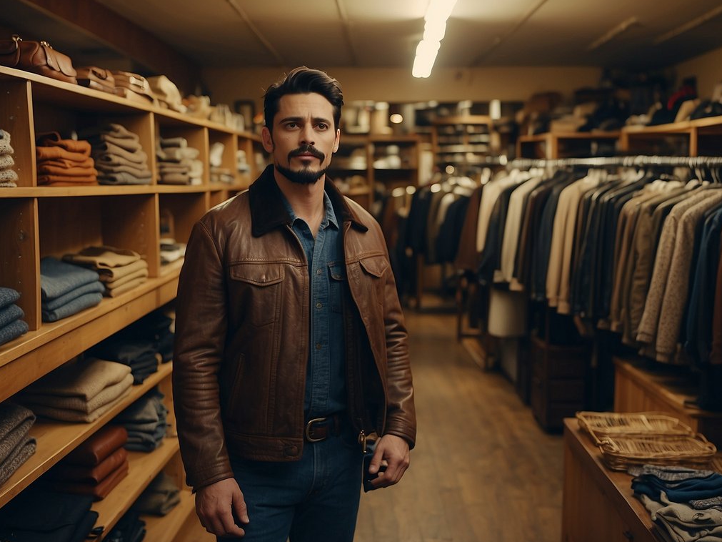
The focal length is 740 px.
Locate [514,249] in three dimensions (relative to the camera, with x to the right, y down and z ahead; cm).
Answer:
(103, -15, 497)

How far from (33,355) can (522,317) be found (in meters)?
3.83

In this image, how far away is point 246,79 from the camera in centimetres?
826

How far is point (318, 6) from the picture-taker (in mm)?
5172

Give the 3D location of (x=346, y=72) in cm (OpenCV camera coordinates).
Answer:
(-18, -231, 859)

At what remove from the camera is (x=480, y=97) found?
8674mm

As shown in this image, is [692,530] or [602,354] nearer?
[692,530]

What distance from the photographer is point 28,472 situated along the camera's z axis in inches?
77.0

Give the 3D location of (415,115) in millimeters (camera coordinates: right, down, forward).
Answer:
(702, -1988, 9463)

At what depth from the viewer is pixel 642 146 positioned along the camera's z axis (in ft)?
23.8

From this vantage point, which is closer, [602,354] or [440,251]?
[602,354]

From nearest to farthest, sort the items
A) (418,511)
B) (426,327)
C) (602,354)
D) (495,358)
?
(418,511) → (602,354) → (495,358) → (426,327)

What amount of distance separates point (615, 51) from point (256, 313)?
656 centimetres

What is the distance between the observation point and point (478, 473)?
407cm

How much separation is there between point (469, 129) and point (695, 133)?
13.8 feet

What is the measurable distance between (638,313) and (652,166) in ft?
4.34

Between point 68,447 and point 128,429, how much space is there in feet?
2.70

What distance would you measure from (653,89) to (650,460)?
6465 millimetres

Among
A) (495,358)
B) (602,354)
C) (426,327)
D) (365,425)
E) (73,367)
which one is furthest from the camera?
(426,327)

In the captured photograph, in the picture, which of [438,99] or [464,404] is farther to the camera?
[438,99]

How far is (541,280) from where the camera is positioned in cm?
448

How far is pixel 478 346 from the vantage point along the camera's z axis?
23.2 ft

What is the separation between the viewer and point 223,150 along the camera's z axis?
524 centimetres
